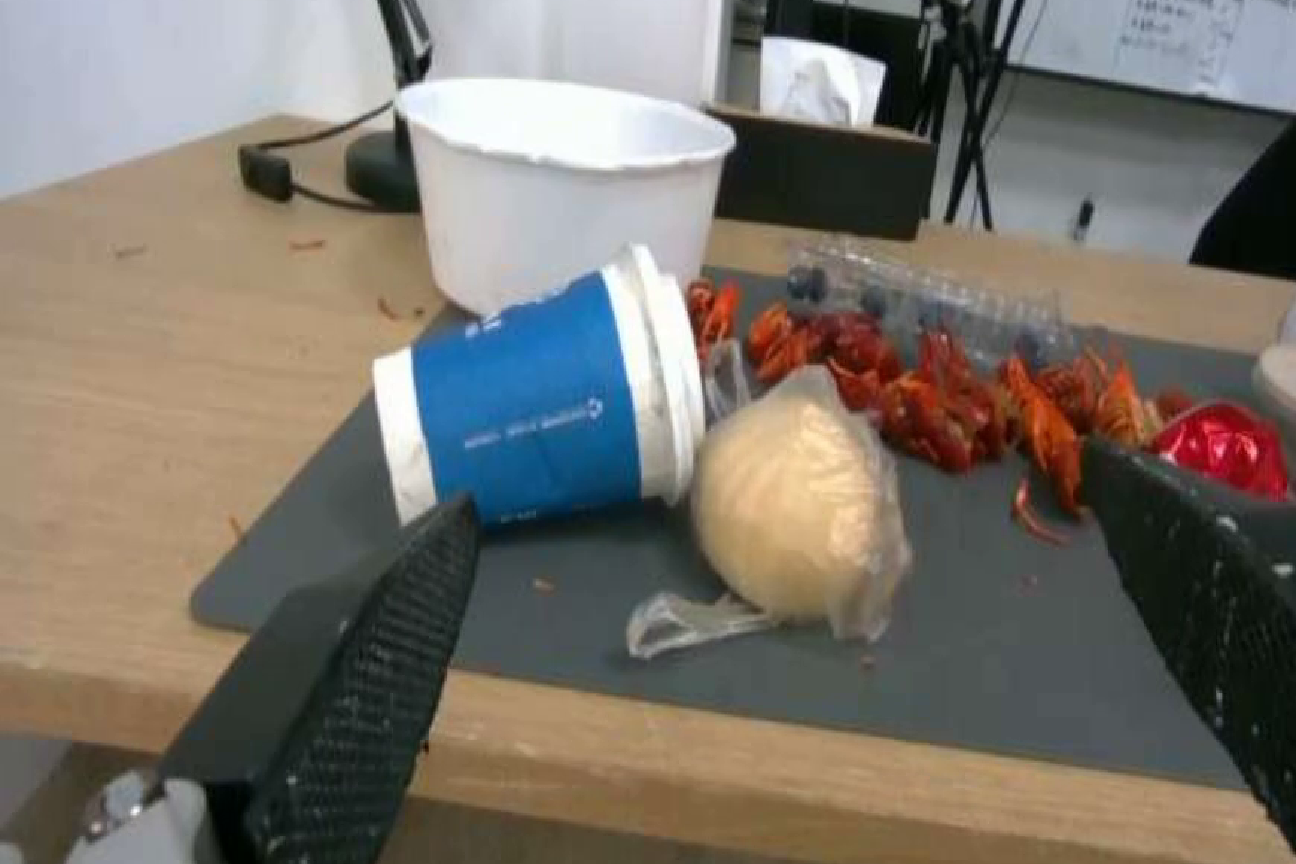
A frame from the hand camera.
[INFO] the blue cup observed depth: 0.29 metres
